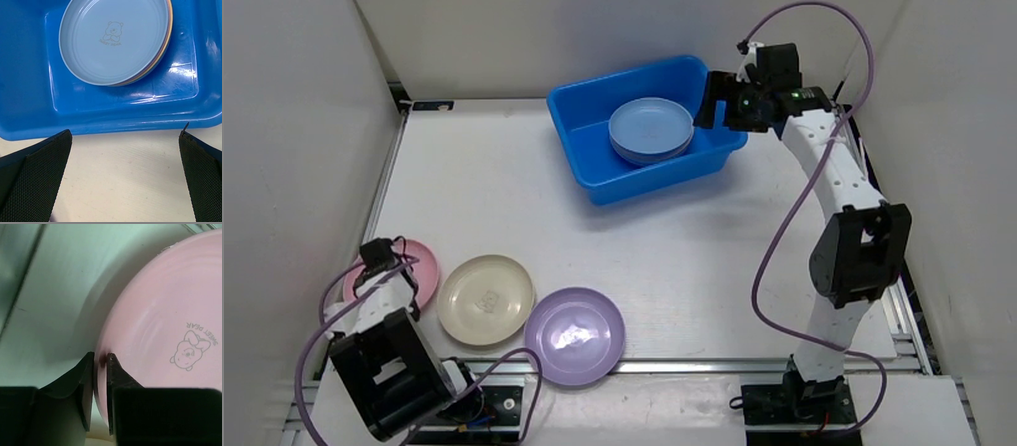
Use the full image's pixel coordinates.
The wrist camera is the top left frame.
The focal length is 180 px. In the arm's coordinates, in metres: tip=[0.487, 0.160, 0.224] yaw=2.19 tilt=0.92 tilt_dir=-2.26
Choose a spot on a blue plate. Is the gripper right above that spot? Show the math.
Blue plate: at (116, 39)
Going straight down, the gripper lands at: (148, 126)
Offset right in the image ≈ -0.088 m
Offset up in the image ≈ 0.156 m
Image right, in the arm's axes = (cos(yaw), sin(yaw)) = (cos(2.19), sin(2.19)) = (-0.580, 0.814)
Image up, in the arm's axes = (-sin(yaw), cos(yaw)) = (-0.814, -0.580)
Move = offset right × image right + offset up × image up = -0.088 × (-0.580, 0.814) + 0.156 × (-0.814, -0.580) = (-0.076, -0.162) m
Goal = tip + move = (0.487, 0.160) + (-0.076, -0.162) = (0.411, -0.002) m
Distance to move = √((-0.076)² + (-0.162)²) = 0.179 m
Lined up (within 0.02 m)? 0.179 ≥ 0.02, so no
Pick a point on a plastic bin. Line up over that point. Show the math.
Plastic bin: at (215, 92)
Going straight down, the gripper lands at: (148, 126)
Offset right in the image ≈ 0.081 m
Offset up in the image ≈ 0.044 m
Image right, in the arm's axes = (cos(yaw), sin(yaw)) = (cos(2.19), sin(2.19)) = (-0.580, 0.814)
Image up, in the arm's axes = (-sin(yaw), cos(yaw)) = (-0.814, -0.580)
Move = offset right × image right + offset up × image up = 0.081 × (-0.580, 0.814) + 0.044 × (-0.814, -0.580) = (-0.083, 0.040) m
Goal = tip + move = (0.487, 0.160) + (-0.083, 0.040) = (0.404, 0.200) m
Distance to move = √((-0.083)² + 0.040²) = 0.092 m
Lined up to begin with (within 0.02 m)? 0.092 ≥ 0.02, so no
